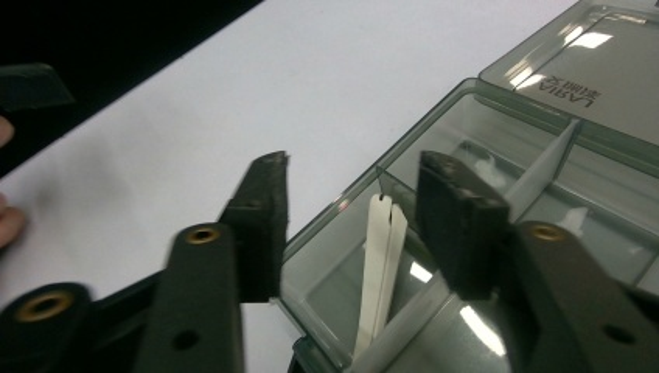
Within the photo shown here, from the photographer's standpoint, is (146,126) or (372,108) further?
(146,126)

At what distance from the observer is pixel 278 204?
0.084 meters

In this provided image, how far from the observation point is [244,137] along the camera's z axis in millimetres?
240

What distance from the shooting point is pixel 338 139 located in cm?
21.4

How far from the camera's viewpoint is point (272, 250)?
0.078 meters

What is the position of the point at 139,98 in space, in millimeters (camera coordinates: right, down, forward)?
(-175, -81, 309)

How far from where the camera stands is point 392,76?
0.766 ft

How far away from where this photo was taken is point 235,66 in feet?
0.974

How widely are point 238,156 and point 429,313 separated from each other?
15.7cm

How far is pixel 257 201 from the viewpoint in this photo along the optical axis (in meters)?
0.078

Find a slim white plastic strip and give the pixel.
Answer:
[381, 263]

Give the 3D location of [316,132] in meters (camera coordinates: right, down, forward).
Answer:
(-0.008, -0.035, 0.223)

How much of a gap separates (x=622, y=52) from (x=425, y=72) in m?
0.107

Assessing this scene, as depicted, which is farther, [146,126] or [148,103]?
[148,103]

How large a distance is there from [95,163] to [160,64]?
13.2 centimetres

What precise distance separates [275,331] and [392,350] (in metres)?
0.057

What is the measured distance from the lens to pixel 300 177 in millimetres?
205

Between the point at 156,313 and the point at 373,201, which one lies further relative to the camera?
the point at 373,201
